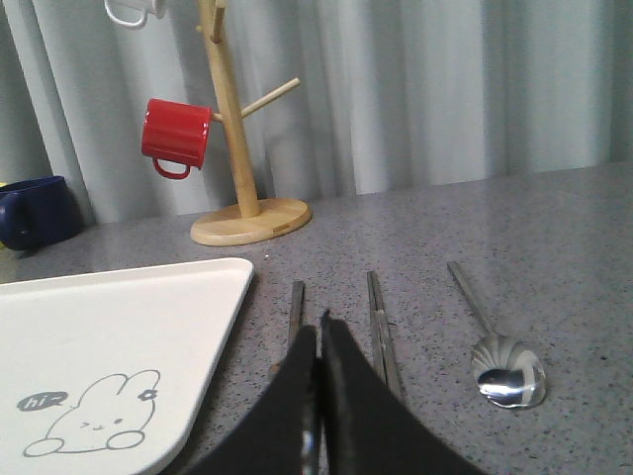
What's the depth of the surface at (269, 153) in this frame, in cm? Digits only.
68.1

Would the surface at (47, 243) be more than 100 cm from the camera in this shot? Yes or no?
no

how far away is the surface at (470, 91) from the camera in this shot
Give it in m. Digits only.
0.636

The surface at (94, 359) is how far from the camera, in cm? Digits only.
35.1

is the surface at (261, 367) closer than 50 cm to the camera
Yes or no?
yes

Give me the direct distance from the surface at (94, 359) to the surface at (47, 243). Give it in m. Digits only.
0.363

